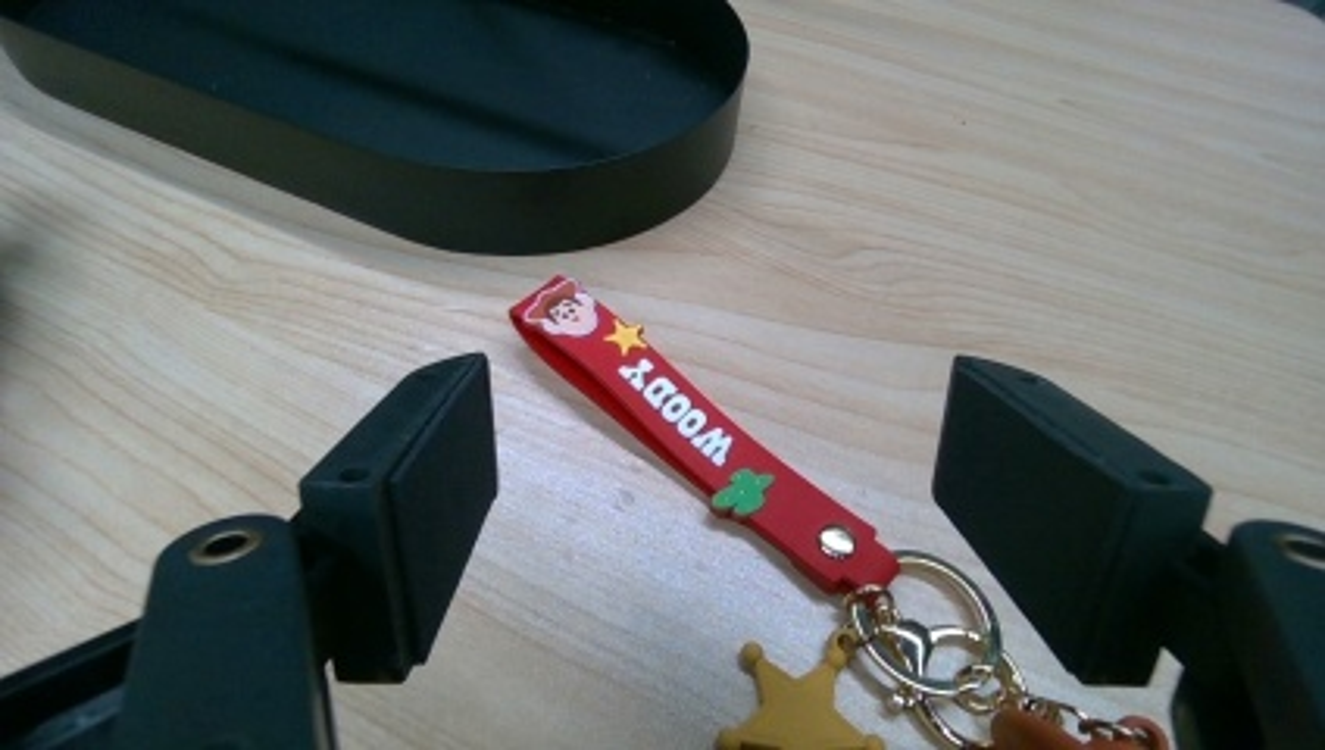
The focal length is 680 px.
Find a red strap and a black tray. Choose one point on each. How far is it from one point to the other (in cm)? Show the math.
Red strap: at (585, 342), depth ~ 16.3 cm
Black tray: at (504, 126), depth ~ 23.8 cm
Difference in the image plane ~ 8.8 cm
Depth difference = 23.8 - 16.3 = 7.5 cm
Distance = sqrt(difference in the image plane**2 + depth difference**2) = sqrt(8.8**2 + 7.5**2) = 11.6 cm
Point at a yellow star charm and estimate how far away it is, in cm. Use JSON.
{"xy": [626, 335], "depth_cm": 16.5}
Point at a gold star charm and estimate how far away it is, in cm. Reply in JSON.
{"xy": [801, 717], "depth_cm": 12.6}
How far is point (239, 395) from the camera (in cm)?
16.4
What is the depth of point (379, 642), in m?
0.069
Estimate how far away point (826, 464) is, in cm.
16.3
